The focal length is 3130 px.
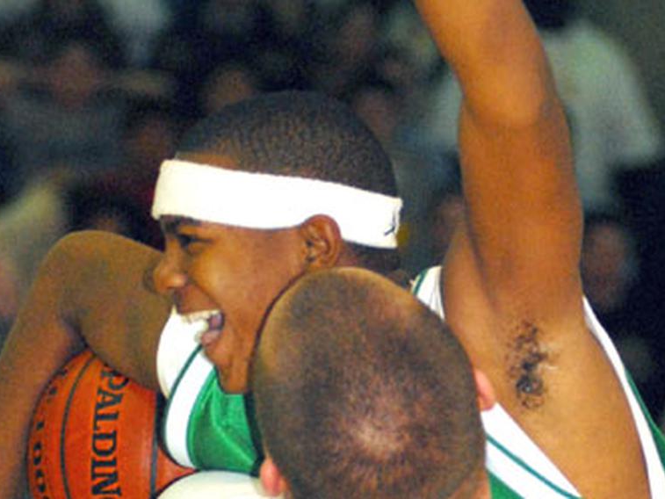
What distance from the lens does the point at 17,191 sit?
32.1ft

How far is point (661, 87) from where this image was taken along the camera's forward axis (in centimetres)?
1280

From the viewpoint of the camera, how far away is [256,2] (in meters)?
11.7

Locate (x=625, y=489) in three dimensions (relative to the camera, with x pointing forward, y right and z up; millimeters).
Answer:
(4963, 466, -381)

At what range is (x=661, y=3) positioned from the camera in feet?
41.3

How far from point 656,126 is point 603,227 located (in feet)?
10.9

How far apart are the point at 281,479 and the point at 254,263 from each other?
115cm

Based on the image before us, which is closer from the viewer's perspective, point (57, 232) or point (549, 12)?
point (57, 232)

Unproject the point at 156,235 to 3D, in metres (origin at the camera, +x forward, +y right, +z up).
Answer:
(8.42, -0.47, 0.04)

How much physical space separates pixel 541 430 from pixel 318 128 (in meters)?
0.63

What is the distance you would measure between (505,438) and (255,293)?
1.60ft

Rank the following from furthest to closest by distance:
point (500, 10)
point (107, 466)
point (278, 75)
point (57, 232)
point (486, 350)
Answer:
point (278, 75) > point (57, 232) > point (107, 466) > point (486, 350) > point (500, 10)

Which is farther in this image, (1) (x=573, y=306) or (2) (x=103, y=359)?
(2) (x=103, y=359)

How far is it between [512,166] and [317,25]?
25.1 ft

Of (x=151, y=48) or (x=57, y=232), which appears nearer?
(x=57, y=232)

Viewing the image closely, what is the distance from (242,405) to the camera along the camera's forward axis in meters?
5.71

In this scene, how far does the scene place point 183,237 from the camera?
5155 mm

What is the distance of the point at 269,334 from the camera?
3.91 metres

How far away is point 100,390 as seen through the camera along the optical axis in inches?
241

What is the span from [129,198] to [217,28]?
9.35 feet

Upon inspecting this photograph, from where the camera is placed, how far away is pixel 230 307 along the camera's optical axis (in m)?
5.07

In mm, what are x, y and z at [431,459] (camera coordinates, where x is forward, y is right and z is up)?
(3719, 118, -249)

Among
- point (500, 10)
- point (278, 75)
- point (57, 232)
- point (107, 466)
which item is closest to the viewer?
point (500, 10)
